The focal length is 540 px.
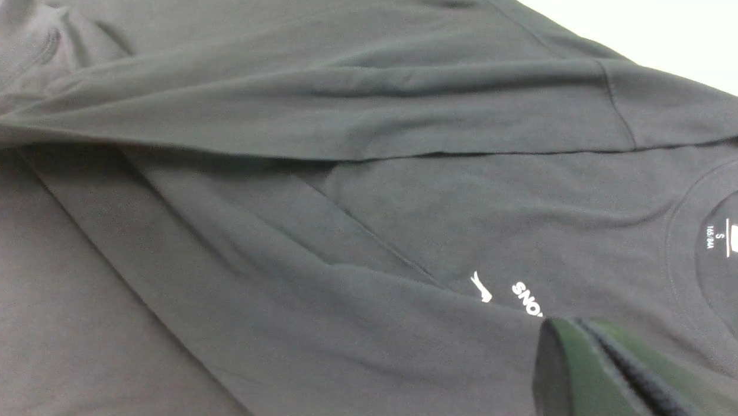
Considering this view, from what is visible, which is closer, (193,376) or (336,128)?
(193,376)

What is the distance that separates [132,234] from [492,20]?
1.136 ft

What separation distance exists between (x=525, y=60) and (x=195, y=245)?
309 millimetres

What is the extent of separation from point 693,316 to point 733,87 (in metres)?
0.215

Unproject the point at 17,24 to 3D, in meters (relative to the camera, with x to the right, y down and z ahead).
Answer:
(-0.291, -0.152, 0.455)

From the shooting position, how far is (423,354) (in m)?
0.363

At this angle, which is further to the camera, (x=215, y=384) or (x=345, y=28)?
(x=345, y=28)

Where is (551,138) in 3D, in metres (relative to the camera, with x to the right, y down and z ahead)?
(0.148, -0.056, 0.433)

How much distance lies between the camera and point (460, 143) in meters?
0.428

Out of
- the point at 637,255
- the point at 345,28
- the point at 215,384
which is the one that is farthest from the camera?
the point at 345,28

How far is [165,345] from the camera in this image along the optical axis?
36.0 cm

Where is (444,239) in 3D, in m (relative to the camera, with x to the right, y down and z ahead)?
(0.056, 0.023, 0.396)

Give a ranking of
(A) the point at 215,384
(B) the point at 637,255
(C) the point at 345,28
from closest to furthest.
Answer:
(A) the point at 215,384 < (B) the point at 637,255 < (C) the point at 345,28

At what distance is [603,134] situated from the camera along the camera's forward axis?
437mm

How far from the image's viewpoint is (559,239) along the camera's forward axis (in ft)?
1.311

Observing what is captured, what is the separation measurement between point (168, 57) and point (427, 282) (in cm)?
28.0

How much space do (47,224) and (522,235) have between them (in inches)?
13.57

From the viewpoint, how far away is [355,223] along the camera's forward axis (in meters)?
0.398

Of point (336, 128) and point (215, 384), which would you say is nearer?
point (215, 384)

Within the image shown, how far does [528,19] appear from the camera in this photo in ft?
1.575

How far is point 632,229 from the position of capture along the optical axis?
40.5 centimetres

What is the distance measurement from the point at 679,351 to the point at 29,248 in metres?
0.460

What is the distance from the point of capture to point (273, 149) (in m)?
0.420
